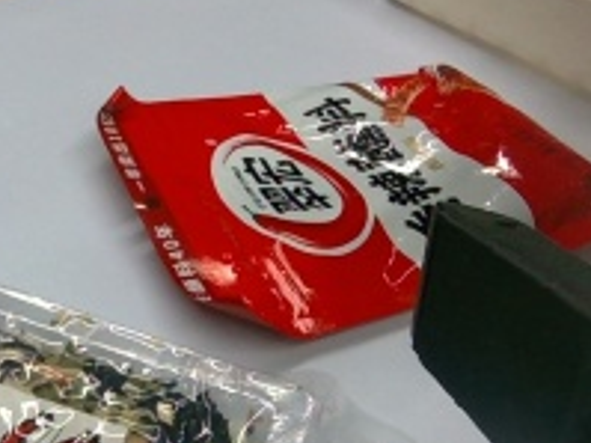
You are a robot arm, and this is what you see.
depth reading for the point at column 337, row 123: 34.0 centimetres
depth reading for the point at column 357, row 185: 30.8 centimetres
depth reading for the point at column 75, row 182: 28.2 centimetres
depth reading for the point at column 536, row 1: 41.7 centimetres
depth reading for the point at column 253, row 141: 32.0 centimetres
depth reading for the point at column 328, row 292: 25.0 centimetres
